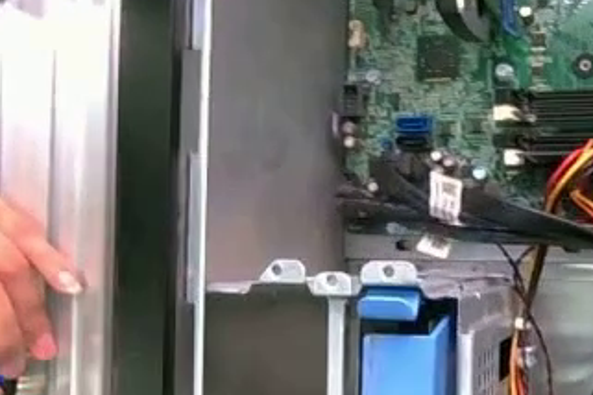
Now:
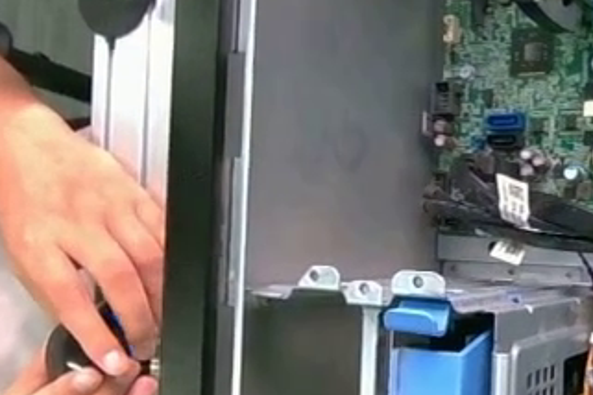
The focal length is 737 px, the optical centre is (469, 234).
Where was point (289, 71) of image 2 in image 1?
[222, 69]
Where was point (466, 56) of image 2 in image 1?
[372, 60]
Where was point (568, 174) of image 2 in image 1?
[476, 174]
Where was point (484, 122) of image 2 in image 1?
[393, 125]
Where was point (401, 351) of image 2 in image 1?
[373, 337]
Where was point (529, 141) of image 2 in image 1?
[437, 143]
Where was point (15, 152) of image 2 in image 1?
out of view
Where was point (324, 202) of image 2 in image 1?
[252, 200]
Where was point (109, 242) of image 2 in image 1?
out of view
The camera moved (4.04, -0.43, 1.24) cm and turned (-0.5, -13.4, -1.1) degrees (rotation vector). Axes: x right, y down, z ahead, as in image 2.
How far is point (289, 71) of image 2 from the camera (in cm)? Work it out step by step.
Match in image 1: (222, 69)
Lens distortion: small
Without the rotation = (222, 69) rotated by (0.5, 13.4, 1.1) degrees = (406, 67)
Parallax in x = 406 - 289 = 117 px
Pixels from centre = 406 - 469 = -63 px
Depth = (focal length * move right - pixels from centre * move ahead) / parallax = (737 * 4.04 - (-63) * 1.24) / 117 = (2977.48 - (-78.12)) / 117 = 3055.6 / 117 = 26.1 cm
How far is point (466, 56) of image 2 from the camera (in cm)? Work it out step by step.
Match in image 1: (372, 60)
Lens distortion: small
Without the rotation = (372, 60) rotated by (0.5, 13.4, 1.1) degrees = (549, 53)
Parallax in x = 549 - 466 = 83 px
Pixels from centre = 549 - 469 = 80 px
Depth = (focal length * move right - pixels from centre * move ahead) / parallax = (737 * 4.04 - 80 * 1.24) / 83 = (2977.48 - 99.2) / 83 = 2878.28 / 83 = 34.7 cm
